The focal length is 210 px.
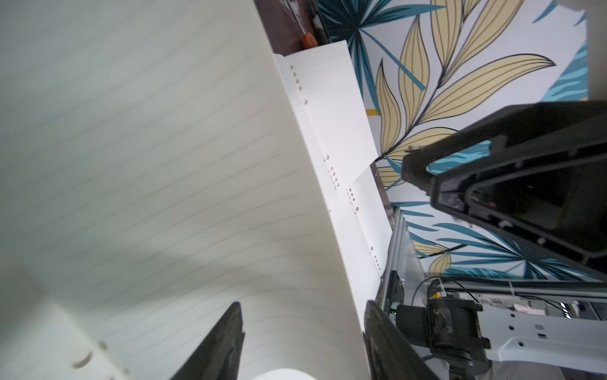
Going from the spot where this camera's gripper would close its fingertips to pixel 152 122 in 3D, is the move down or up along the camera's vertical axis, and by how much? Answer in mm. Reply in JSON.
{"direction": "up", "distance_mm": 73}

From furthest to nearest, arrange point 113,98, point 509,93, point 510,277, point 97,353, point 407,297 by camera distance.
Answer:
point 510,277, point 407,297, point 509,93, point 97,353, point 113,98

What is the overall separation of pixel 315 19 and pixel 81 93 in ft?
1.378

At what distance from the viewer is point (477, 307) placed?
0.347m

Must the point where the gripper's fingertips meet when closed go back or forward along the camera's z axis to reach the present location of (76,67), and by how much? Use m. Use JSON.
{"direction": "back", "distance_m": 0.026}

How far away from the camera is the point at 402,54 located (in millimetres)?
469

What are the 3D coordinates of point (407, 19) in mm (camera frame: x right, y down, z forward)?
(217, -326, 436)

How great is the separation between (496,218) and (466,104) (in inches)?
18.74

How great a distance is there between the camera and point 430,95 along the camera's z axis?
0.481m

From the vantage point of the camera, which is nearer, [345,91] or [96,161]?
[96,161]

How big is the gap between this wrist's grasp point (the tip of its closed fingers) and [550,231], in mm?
120

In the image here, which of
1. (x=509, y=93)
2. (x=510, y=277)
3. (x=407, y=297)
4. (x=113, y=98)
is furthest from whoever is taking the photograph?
(x=510, y=277)

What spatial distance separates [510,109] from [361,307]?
0.315 metres

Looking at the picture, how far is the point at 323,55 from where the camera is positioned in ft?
1.124

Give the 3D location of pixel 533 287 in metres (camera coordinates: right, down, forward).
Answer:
(0.635, 0.253, 0.581)

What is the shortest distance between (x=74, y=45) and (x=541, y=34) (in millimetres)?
607

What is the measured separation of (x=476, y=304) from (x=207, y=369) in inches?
17.53

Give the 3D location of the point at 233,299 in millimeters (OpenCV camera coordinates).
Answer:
(-39, 58, 119)

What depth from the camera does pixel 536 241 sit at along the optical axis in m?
0.101

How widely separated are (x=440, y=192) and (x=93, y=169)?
154 millimetres

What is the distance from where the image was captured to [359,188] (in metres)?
0.429

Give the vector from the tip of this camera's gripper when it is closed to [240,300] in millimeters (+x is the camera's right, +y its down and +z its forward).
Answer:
(-35, 8, 24)

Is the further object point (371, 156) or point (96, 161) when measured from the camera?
point (371, 156)

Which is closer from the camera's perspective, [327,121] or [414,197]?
[327,121]

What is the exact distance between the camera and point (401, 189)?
0.628 meters

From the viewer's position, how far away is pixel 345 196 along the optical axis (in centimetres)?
37.3

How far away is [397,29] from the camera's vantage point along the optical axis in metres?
0.451
